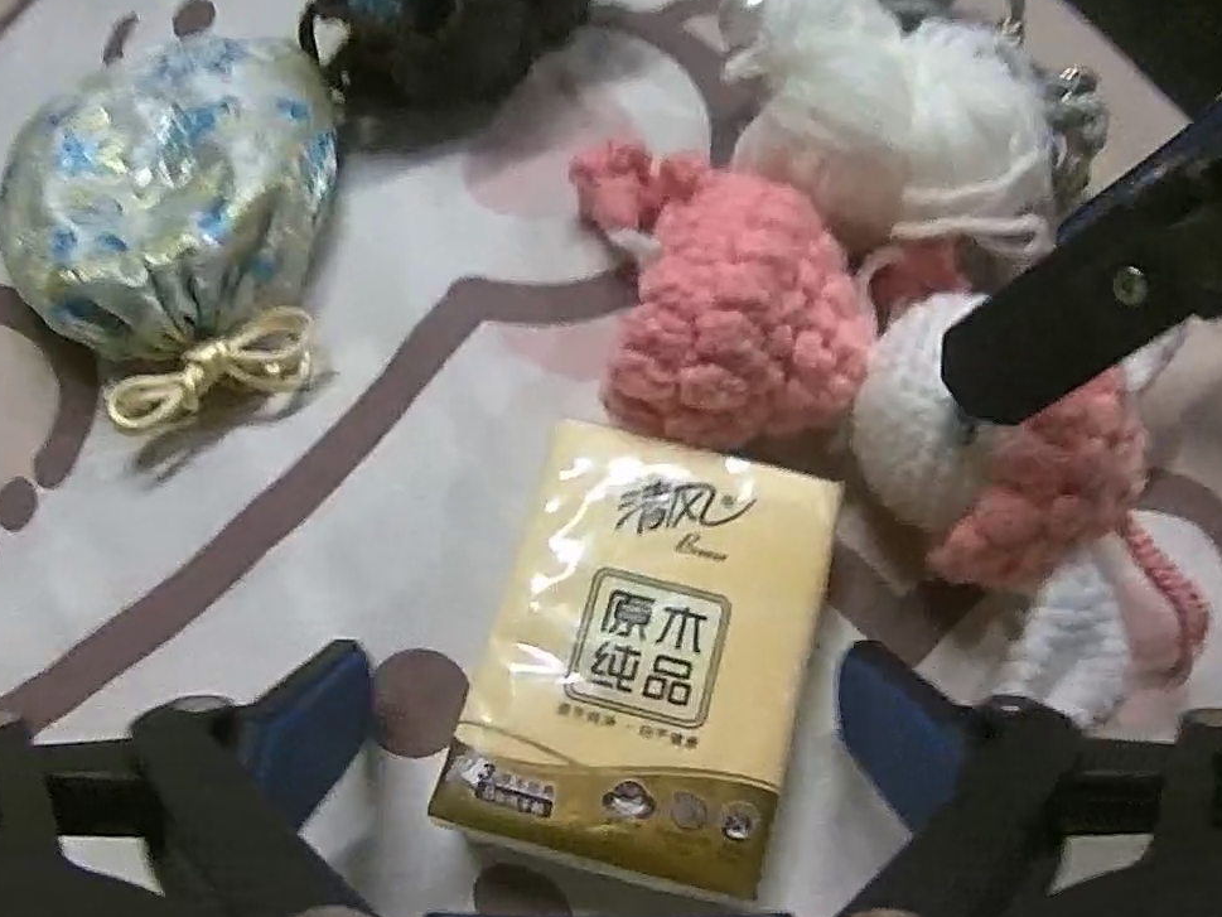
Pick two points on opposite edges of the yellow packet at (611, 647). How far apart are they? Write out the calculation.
Real size ≈ 5.0 cm
Edge pixels: (497, 618), (797, 696)
Size in pixels = √((797 - 497)² + (696 - 618)²) = 310 px
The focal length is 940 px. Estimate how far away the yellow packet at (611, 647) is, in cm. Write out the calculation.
Distance from the camera = focal length × real size / size in pixels = 940 × 5.0 / 310 = 15.2 cm
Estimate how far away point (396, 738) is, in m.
0.165
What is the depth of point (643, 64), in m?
0.244
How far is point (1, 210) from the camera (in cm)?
18.9
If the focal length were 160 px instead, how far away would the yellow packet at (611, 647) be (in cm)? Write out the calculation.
Distance from the camera = focal length × real size / size in pixels = 160 × 5.0 / 310 = 2.6 cm
